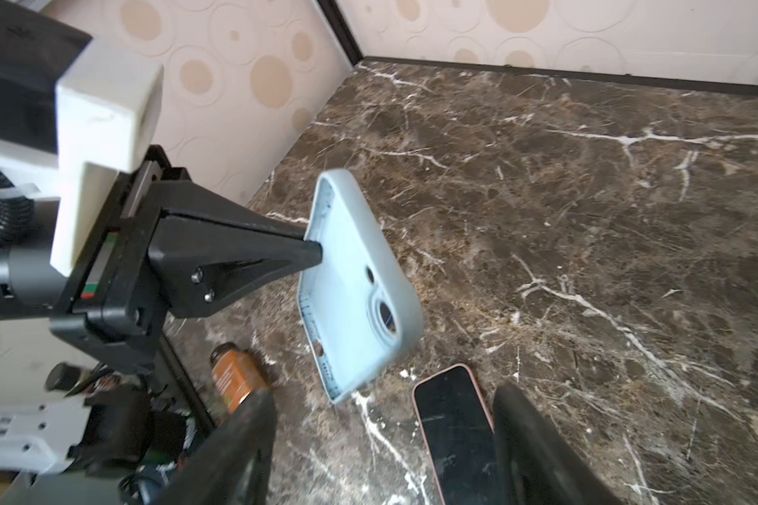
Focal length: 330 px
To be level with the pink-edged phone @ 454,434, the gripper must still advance 5.9 inches.
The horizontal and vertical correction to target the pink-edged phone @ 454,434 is 3.0 inches right and 10.3 inches down.
